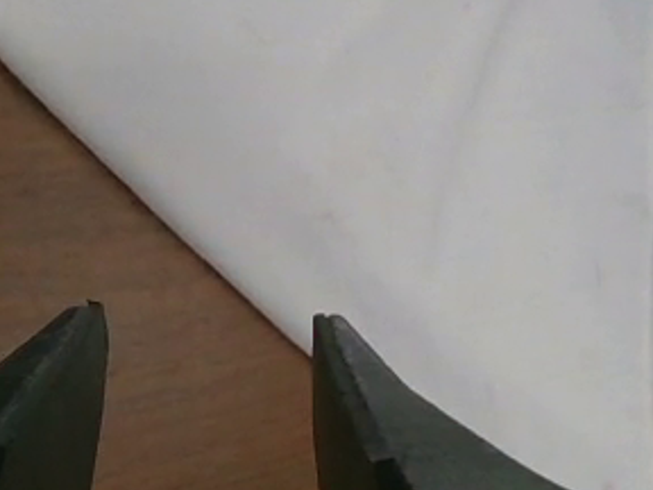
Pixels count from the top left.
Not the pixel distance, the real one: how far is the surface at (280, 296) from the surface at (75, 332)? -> It's about 0.180 m.
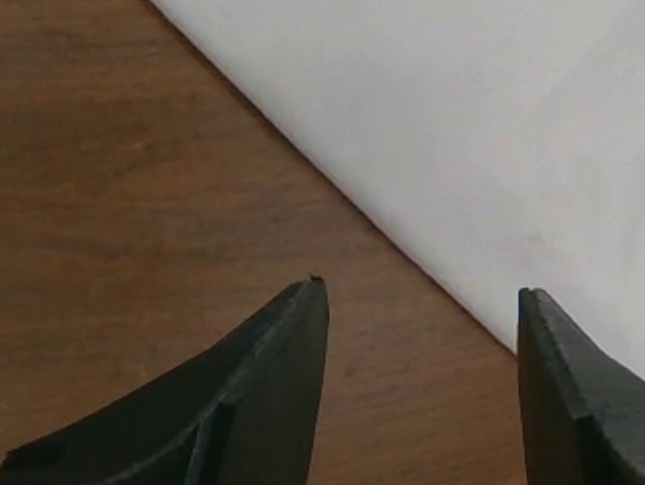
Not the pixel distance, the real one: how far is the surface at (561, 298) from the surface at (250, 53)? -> It's about 0.159 m.
